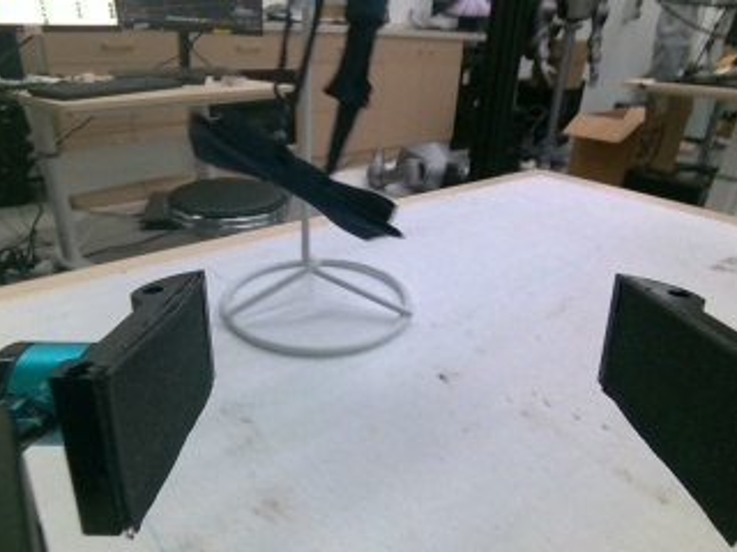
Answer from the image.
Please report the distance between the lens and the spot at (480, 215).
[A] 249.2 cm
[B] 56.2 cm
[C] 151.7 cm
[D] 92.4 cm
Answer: B
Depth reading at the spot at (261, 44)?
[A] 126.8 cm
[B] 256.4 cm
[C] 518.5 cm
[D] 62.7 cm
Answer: B
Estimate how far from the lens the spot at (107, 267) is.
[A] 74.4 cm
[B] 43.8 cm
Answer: B
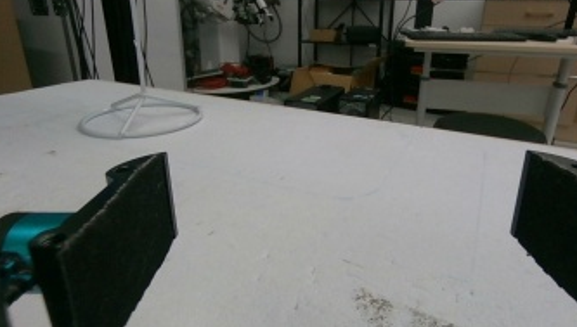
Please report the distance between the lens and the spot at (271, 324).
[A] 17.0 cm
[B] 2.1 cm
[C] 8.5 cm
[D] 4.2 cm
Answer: A
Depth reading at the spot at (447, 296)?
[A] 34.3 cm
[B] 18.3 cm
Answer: B
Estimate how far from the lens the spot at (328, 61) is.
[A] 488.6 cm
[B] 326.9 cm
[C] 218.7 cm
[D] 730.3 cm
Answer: B
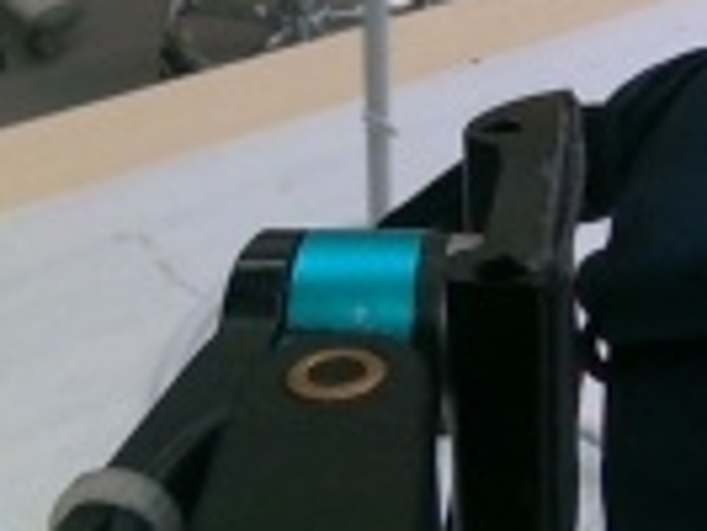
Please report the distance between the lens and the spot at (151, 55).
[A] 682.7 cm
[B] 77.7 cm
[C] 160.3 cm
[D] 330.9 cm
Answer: C
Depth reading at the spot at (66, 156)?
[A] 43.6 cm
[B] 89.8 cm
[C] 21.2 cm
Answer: A
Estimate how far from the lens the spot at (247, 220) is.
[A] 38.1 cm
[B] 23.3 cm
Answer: A
